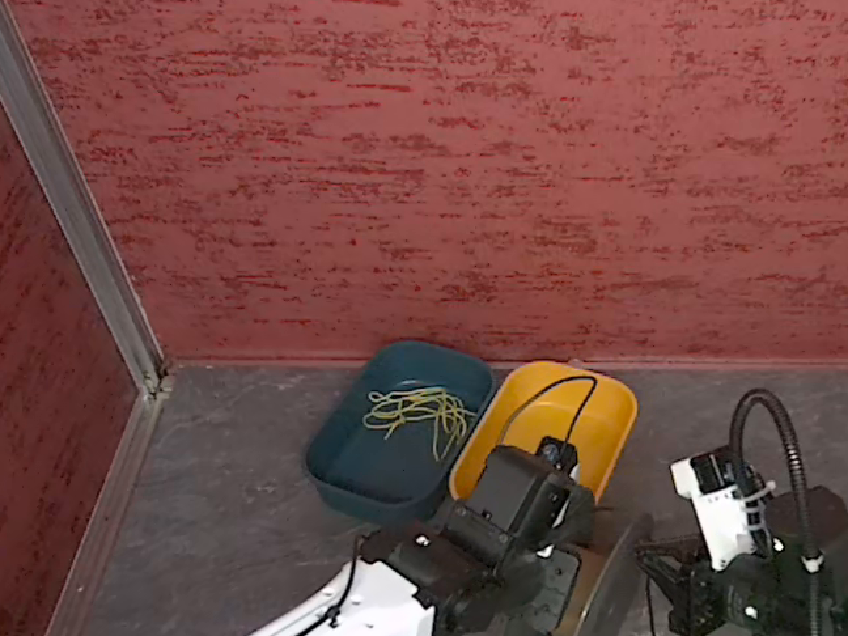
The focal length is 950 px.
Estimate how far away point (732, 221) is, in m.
1.085
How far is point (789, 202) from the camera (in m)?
1.070
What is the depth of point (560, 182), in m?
1.048
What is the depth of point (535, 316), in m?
1.205
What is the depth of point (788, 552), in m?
0.655
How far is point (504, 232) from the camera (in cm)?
110.4
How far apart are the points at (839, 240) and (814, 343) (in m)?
0.171
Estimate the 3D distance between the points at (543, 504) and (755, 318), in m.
0.636
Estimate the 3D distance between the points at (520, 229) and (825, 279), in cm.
37.6
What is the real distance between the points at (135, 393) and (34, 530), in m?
0.296
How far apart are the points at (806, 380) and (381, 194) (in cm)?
58.3
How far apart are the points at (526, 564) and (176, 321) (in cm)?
70.4
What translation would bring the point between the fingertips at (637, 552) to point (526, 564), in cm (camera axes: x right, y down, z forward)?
-9.6, 0.3, -6.6
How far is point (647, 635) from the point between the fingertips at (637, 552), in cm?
19.1
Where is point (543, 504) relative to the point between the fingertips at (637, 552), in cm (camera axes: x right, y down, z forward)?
-8.0, -5.1, -16.9
